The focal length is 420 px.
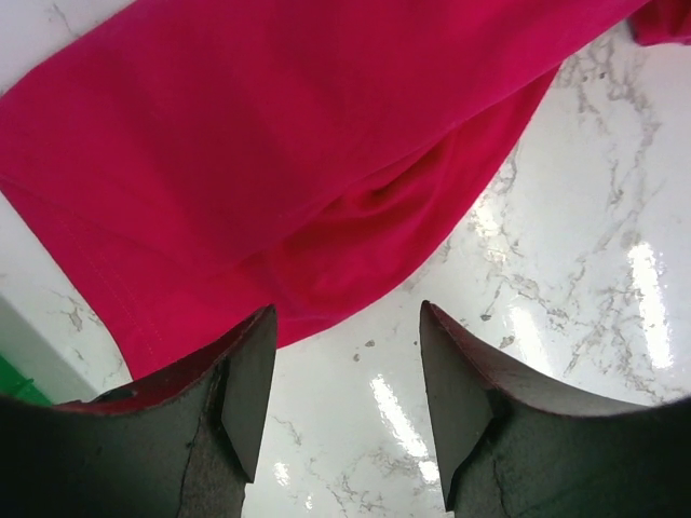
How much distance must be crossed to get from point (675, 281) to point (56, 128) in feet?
1.119

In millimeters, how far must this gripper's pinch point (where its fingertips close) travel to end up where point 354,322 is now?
92

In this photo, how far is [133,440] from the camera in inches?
2.04

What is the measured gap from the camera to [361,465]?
28.5 cm

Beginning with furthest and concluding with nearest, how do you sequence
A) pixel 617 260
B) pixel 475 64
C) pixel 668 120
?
pixel 617 260 > pixel 668 120 > pixel 475 64

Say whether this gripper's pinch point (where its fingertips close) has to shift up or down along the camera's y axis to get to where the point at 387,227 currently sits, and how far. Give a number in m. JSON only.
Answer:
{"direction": "up", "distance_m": 0.035}

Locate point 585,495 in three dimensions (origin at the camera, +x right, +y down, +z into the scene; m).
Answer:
(0.028, 0.028, 0.051)

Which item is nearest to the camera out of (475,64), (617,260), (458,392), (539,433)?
(539,433)

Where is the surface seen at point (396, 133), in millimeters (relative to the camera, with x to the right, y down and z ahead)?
(17, -49, 163)

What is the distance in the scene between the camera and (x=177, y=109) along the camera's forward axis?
17.0 centimetres

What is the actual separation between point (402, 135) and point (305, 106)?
0.039 meters

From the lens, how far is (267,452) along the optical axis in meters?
0.269

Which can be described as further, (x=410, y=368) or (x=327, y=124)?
(x=410, y=368)

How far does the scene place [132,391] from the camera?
7.6 centimetres

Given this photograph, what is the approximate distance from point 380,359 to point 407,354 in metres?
0.017

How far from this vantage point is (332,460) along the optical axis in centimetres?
27.9

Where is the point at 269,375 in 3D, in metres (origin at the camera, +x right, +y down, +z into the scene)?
(-0.026, 0.036, 0.134)

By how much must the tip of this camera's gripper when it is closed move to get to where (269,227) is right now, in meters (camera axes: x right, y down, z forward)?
(-0.034, -0.033, 0.035)

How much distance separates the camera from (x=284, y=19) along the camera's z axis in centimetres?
15.5

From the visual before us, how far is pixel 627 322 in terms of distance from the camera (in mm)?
269

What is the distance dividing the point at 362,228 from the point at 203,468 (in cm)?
14.2

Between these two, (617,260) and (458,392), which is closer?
(458,392)

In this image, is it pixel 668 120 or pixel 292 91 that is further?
pixel 668 120

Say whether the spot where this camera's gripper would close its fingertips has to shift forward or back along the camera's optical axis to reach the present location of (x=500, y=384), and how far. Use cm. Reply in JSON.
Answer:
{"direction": "back", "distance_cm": 7.1}

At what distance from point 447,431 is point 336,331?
0.137 meters

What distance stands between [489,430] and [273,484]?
0.819 feet

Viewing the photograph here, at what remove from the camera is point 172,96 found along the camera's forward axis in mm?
167
